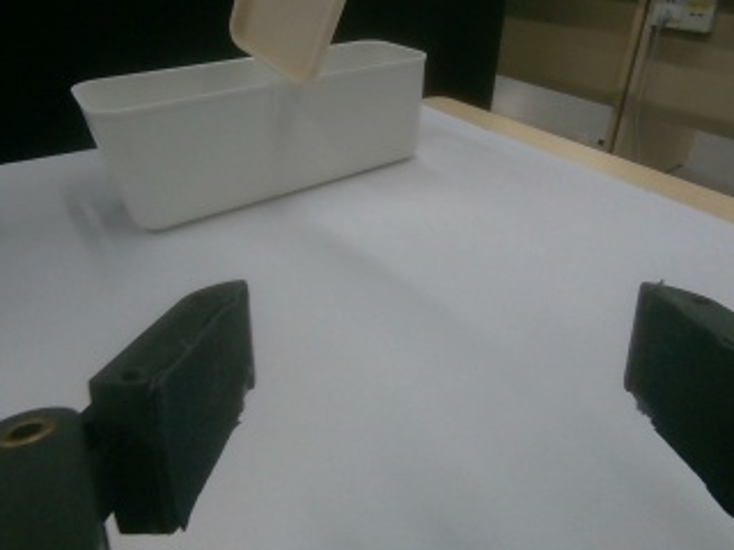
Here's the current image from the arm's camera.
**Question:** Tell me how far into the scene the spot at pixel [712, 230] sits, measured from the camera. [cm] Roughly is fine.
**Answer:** ~36 cm

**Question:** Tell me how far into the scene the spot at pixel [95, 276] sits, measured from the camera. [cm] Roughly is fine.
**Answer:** ~34 cm

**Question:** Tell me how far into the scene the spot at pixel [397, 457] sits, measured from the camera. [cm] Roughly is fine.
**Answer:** ~22 cm

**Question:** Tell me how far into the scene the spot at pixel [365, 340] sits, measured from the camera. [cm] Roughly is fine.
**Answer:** ~28 cm

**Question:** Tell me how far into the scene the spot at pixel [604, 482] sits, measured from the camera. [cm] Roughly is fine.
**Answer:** ~20 cm

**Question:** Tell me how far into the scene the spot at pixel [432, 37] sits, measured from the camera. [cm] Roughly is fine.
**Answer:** ~120 cm

